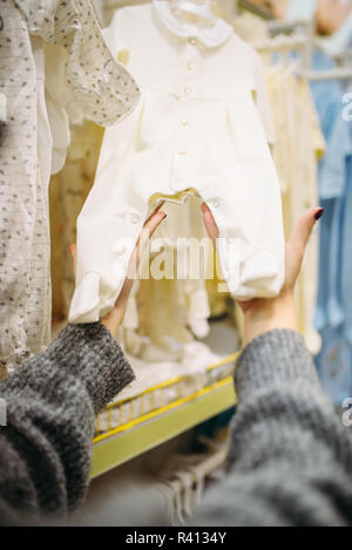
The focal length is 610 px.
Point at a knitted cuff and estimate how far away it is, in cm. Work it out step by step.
Position in the image: (93, 360)
Edge pixels: (63, 328), (120, 391)
Size in pixels = sqrt((120 - 63)^2 + (391 - 328)^2) = 85 px
Real size: about 10.8 cm
Distance = focal length * real size / size in pixels = 610 * 10.8 / 85 = 77.5 cm
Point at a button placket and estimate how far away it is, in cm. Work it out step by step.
Position in the image: (185, 116)
Edge pixels: (180, 190), (191, 39)
Size in pixels = sqrt((191 - 180)^2 + (190 - 39)^2) = 151 px
Real size: about 23.5 cm
Distance = focal length * real size / size in pixels = 610 * 23.5 / 151 = 94.9 cm
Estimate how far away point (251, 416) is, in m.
0.664
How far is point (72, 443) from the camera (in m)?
0.725
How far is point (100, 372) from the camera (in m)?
0.780
